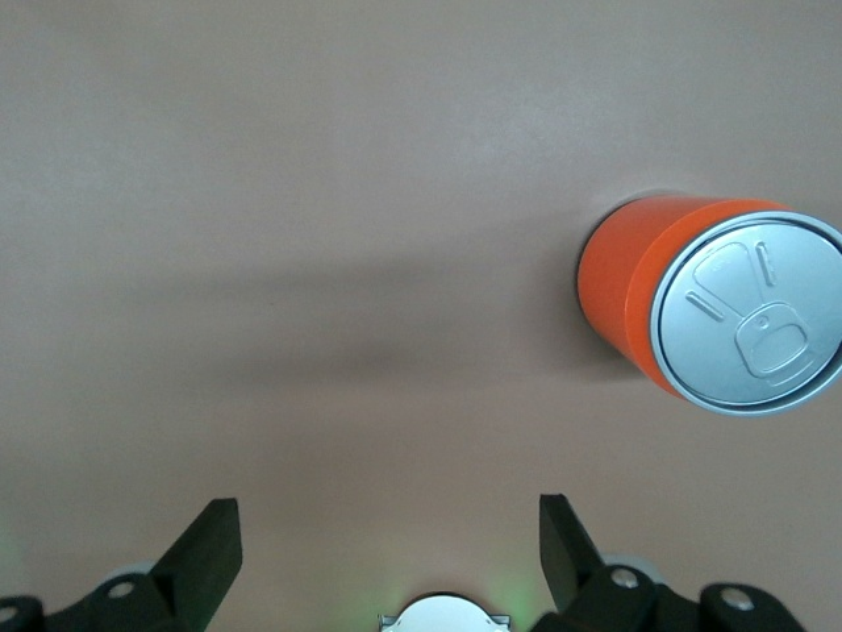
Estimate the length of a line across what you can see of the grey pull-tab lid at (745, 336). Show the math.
Real span ≈ 16.1 cm
Endpoints: (745, 215), (745, 414)
Apparent span = 414 - 215 = 199 px
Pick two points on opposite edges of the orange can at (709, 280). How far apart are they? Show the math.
Real span ≈ 17.3 cm
Endpoints: (709, 198), (709, 408)
Apparent span = 408 - 198 = 210 px
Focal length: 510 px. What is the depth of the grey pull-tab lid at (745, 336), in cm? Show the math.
Depth = focal length × real span / apparent span = 510 × 16.1 / 199 = 41.3 cm
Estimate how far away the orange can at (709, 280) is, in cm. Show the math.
Depth = focal length × real span / apparent span = 510 × 17.3 / 210 = 42.0 cm
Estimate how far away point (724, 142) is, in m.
0.547
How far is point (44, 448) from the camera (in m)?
0.694
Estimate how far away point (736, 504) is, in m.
0.650
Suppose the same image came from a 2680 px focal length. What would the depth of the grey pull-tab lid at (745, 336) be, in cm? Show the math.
Depth = focal length × real span / apparent span = 2680 × 16.1 / 199 = 216.8 cm
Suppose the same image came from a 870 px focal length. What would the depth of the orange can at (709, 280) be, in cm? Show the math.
Depth = focal length × real span / apparent span = 870 × 17.3 / 210 = 71.7 cm
